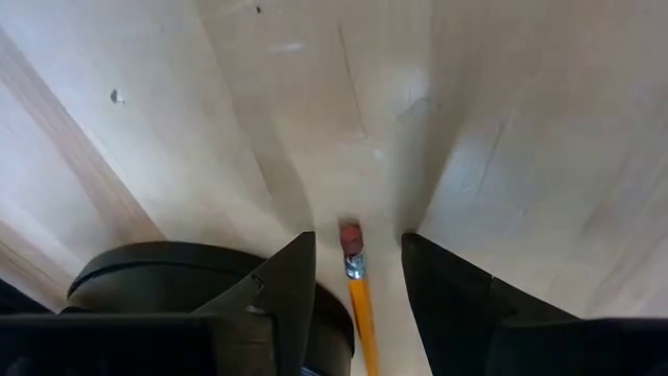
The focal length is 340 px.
The z-distance from the camera to pixel (448, 107) is 6.9 centimetres.
Along the camera's viewing axis, pixel (156, 109) is 7.7 centimetres out.
From the camera's viewpoint, the closer of pixel (373, 36) and pixel (571, 298) is pixel (373, 36).
The 3D distance between pixel (571, 298) and pixel (373, 36) comes to 11.6 centimetres.
Of pixel (458, 71) and pixel (101, 237), the one in front from the camera's view is pixel (458, 71).
The camera depth at pixel (601, 187) is 8.2 centimetres.
